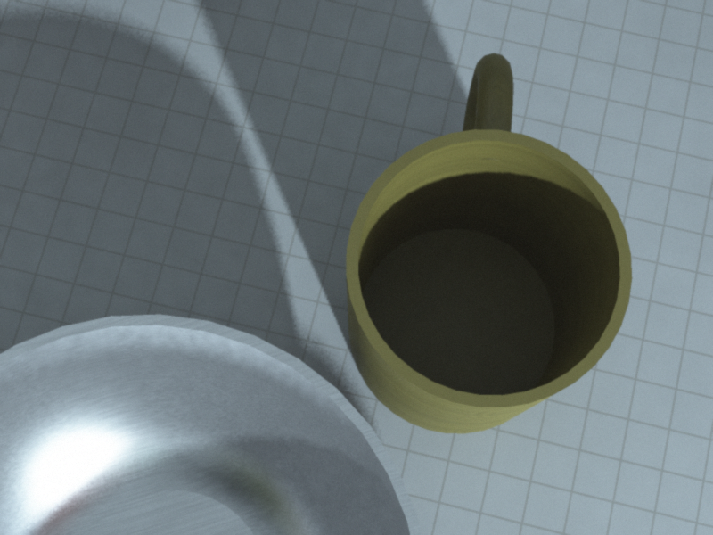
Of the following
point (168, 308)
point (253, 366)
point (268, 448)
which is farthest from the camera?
point (168, 308)

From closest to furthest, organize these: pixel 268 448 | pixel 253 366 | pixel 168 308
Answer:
1. pixel 253 366
2. pixel 268 448
3. pixel 168 308

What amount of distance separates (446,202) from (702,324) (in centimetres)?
10.1

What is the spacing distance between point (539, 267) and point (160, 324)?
12.8cm

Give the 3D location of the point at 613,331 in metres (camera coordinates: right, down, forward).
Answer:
(0.063, 0.016, 0.250)

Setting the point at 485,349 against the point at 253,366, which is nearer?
the point at 253,366

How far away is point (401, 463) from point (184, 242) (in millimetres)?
105

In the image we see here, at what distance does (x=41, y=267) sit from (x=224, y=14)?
0.365ft

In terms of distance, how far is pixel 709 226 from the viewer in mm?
350

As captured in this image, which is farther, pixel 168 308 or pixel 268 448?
pixel 168 308

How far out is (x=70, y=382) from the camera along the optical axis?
302mm

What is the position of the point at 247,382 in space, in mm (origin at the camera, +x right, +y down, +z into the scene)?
(-33, 34, 303)

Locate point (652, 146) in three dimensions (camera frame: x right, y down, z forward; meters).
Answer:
(0.104, -0.042, 0.356)

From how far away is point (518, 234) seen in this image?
12.95 inches

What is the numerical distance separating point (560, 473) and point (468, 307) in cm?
6.2

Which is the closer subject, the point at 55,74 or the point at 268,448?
the point at 268,448

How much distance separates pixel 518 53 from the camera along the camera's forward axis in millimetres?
364

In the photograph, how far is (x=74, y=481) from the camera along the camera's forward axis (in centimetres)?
32.1

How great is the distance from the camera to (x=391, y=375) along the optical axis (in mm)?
261

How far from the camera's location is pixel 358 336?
271 mm

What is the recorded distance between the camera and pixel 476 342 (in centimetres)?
33.6

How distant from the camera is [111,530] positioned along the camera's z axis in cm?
32.2

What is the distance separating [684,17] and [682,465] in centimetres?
16.0
